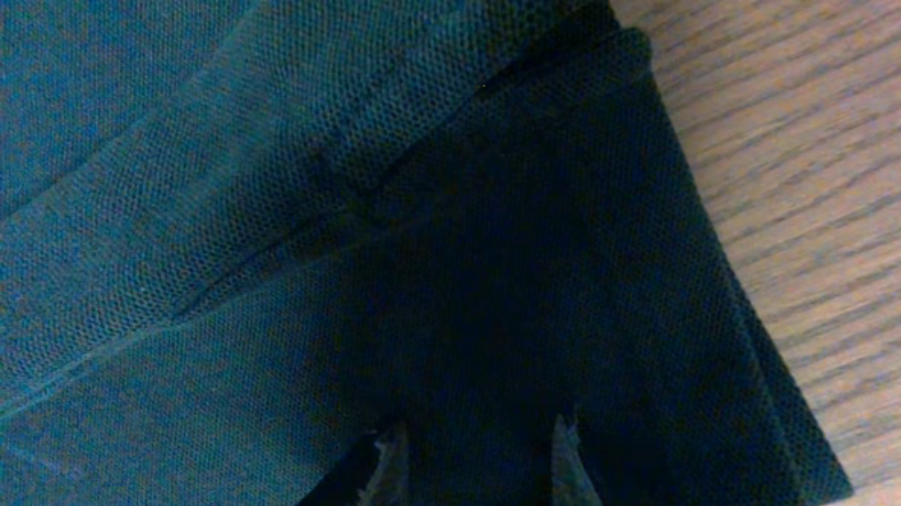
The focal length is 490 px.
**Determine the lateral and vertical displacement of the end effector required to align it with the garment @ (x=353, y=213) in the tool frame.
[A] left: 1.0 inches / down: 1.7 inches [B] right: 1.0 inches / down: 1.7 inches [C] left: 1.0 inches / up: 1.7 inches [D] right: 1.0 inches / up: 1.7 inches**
C

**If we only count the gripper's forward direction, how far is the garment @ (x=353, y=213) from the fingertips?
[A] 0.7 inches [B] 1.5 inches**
A

